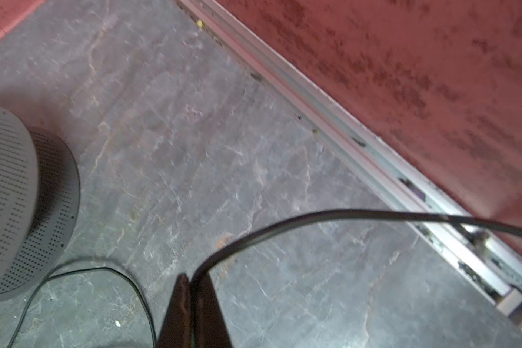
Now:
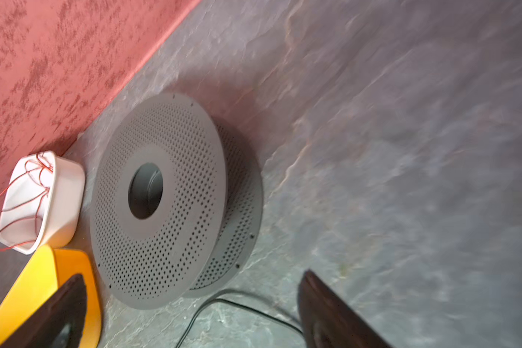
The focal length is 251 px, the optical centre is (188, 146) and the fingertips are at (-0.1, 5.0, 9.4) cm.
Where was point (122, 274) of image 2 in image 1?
out of view
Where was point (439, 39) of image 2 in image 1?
[170, 70]
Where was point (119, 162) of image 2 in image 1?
out of view
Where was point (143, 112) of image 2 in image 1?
out of view
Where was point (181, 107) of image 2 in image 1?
out of view
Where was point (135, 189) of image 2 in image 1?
out of view
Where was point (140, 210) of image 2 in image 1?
out of view
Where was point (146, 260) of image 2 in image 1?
out of view
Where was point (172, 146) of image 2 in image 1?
out of view
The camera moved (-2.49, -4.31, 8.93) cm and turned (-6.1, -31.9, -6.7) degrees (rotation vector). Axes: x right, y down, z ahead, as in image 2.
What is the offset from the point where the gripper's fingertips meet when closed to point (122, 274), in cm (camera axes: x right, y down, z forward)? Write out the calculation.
In image 1: out of view, so can't triangulate
Estimated depth ~ 24.8 cm
Right of the camera ~ -6.6 cm
Down from the camera ~ 11.8 cm
Offset = (right, down, depth) - fingertips = (-6.6, 11.8, 24.8) - (-0.1, 5.0, 9.4) = (-6.5, 6.8, 15.4) cm
Between the fingers? no
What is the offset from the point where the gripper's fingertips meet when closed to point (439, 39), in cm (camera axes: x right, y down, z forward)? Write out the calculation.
In image 1: (170, 70)
Lens distortion: small
With the camera's turn undone = (170, 70) rotated by (6.1, 31.9, 6.7) degrees = (336, 33)
Shift in x = 336 - 439 = -103 px
Pixels from centre = 336 - 188 = 148 px
Depth = (focal length * move right - pixels from centre * move ahead) / shift = (251 * (-2.49) - 148 * 8.93) / (-103) = (-624.99 - 1321.64) / (-103) = -1946.63 / (-103) = 18.9 cm
Right of the camera ~ 19.0 cm
Down from the camera ~ -7.5 cm
Offset = (right, down, depth) - fingertips = (19.0, -7.5, 18.9) - (-0.1, 5.0, 9.4) = (19.1, -12.5, 9.5) cm
Between the fingers? no
